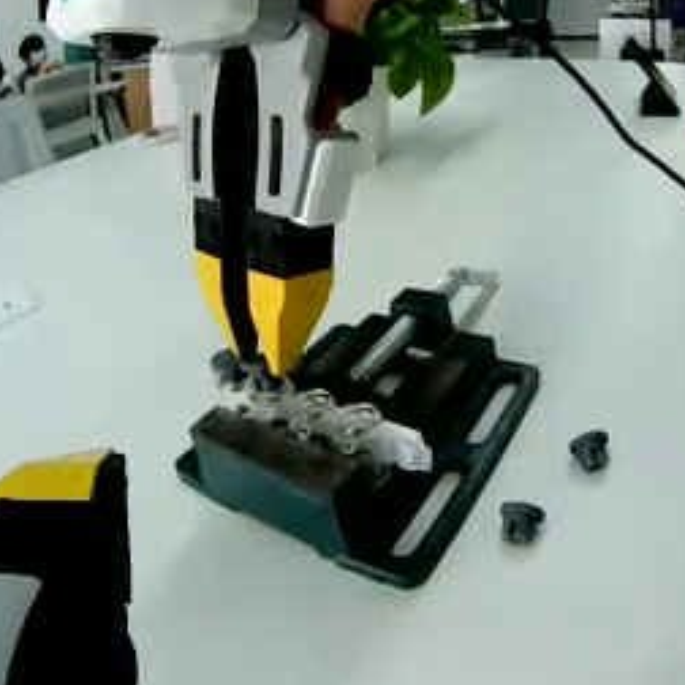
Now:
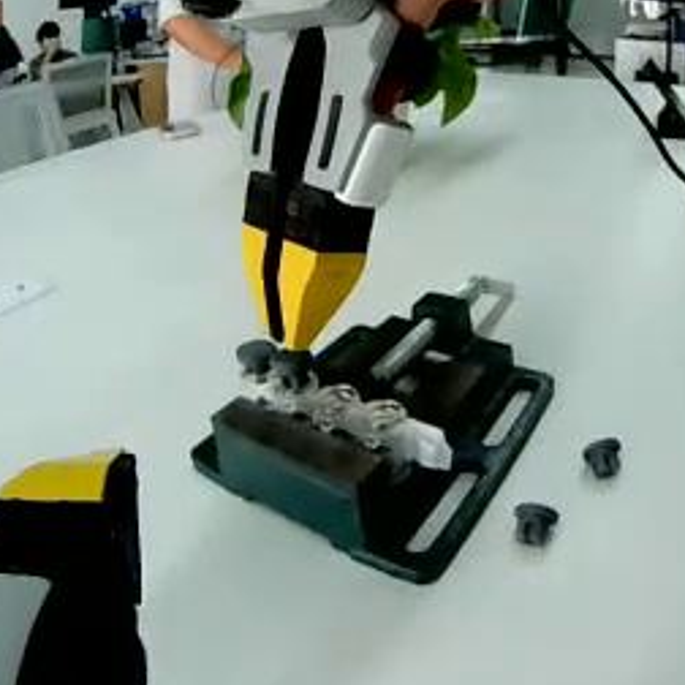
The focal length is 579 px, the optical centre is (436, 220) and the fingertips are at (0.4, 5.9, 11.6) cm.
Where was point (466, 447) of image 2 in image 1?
[449, 446]
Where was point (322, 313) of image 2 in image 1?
[300, 326]
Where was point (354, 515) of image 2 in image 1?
[333, 522]
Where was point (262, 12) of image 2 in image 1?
[180, 41]
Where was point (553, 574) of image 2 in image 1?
[543, 572]
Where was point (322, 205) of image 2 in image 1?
[280, 231]
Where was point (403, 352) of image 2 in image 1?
[382, 350]
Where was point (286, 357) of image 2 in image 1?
[261, 365]
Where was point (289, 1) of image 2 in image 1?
[206, 29]
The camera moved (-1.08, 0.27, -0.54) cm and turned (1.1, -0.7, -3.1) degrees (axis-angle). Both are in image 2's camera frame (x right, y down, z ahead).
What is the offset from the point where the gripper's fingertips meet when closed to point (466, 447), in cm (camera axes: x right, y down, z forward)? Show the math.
Same point in image 1: (449, 446)
Lens distortion: too large to triangulate
Estimated depth ≈ 26.1 cm
Right of the camera ≈ 1.4 cm
Down from the camera ≈ 10.8 cm
From the fingertips = (right, down, depth) - fingertips = (1.4, 10.8, 26.1) - (0.4, 5.9, 11.6) = (1.0, 4.9, 14.5) cm
Would the fingertips close on that exact spot? no
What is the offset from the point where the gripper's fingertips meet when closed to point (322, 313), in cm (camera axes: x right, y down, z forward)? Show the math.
Same point in image 1: (300, 326)
Lens distortion: too large to triangulate
Estimated depth ≈ 21.6 cm
Right of the camera ≈ -4.4 cm
Down from the camera ≈ 3.6 cm
From the fingertips = (right, down, depth) - fingertips = (-4.4, 3.6, 21.6) - (0.4, 5.9, 11.6) = (-4.8, -2.3, 10.0) cm
Would the fingertips close on that exact spot? no
